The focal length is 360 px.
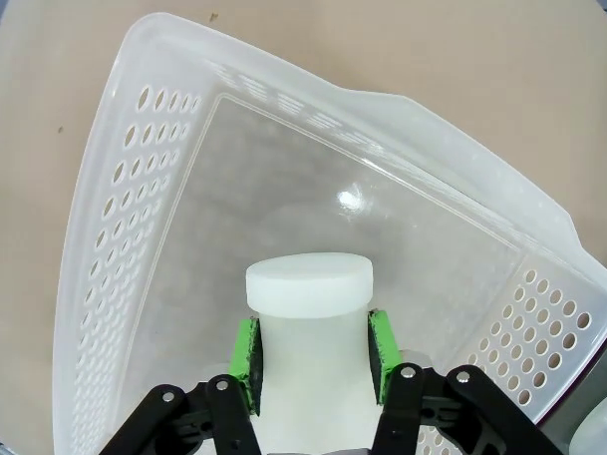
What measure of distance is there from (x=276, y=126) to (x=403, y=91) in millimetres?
61

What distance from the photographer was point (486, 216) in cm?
17.3

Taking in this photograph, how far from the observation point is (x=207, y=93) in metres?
0.146

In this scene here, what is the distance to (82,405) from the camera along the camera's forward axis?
141 mm

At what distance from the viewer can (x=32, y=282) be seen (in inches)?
7.06

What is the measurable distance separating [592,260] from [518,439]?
7.2 centimetres

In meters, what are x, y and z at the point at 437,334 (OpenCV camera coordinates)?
(0.078, 0.062, 0.196)

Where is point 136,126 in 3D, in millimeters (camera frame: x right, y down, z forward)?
(-50, -30, 97)

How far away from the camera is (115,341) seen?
169 mm

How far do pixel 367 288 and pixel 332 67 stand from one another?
0.098 m

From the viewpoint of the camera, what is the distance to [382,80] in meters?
0.154

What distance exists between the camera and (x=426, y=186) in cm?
16.8

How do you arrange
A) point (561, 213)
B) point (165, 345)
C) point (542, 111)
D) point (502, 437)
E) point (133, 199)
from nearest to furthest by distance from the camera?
point (502, 437), point (561, 213), point (133, 199), point (542, 111), point (165, 345)

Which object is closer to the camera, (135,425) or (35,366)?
(135,425)

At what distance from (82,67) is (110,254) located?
0.102 metres

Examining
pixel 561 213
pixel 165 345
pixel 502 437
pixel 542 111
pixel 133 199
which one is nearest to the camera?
pixel 502 437

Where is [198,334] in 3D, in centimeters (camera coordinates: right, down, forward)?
(-5.8, 6.0, 19.0)

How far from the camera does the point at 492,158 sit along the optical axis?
0.293 feet

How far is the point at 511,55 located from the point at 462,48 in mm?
30

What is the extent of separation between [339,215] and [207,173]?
6.5cm

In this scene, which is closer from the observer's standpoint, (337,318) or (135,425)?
(135,425)

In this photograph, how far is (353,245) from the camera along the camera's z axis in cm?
17.7
